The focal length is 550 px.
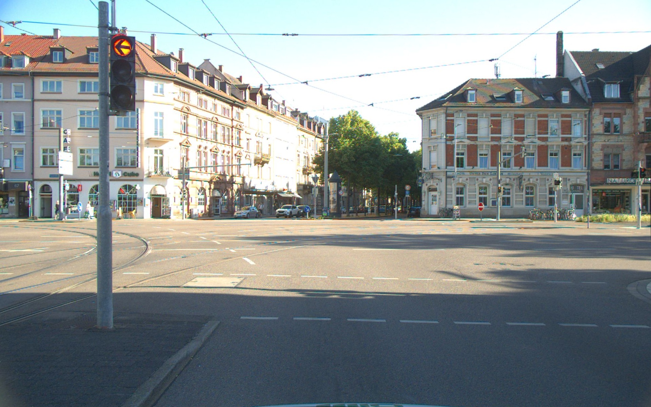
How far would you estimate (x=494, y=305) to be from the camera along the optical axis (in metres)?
8.26

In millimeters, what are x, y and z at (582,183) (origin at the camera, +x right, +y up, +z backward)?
(26809, 1635, -58353)

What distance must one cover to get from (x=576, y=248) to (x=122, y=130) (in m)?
50.1

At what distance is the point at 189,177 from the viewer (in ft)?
190

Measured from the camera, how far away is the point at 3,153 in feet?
187

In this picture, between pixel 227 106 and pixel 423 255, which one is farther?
pixel 227 106

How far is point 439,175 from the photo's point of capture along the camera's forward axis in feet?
191

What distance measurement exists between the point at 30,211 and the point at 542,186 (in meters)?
55.0

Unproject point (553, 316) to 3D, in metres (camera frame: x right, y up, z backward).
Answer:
(3.01, -1.50, -7.41)

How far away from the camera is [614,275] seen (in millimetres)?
11680

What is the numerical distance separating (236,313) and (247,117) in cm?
7249

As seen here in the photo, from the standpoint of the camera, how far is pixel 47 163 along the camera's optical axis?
188 ft

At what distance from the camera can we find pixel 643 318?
739 centimetres

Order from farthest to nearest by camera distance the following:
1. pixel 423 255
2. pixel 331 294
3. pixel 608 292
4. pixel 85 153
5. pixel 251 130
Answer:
pixel 251 130 → pixel 85 153 → pixel 423 255 → pixel 608 292 → pixel 331 294

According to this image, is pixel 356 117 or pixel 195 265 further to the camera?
pixel 356 117

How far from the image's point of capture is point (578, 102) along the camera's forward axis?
191 ft

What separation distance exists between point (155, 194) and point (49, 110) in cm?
1361

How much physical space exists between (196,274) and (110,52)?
5299mm

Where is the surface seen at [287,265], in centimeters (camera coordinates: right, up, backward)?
(-98, -141, -1246)

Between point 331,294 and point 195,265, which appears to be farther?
point 195,265

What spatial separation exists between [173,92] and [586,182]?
45.0 metres

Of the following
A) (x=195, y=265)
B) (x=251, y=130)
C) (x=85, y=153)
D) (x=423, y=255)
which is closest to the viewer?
(x=195, y=265)

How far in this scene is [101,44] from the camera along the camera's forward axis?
6.09 meters
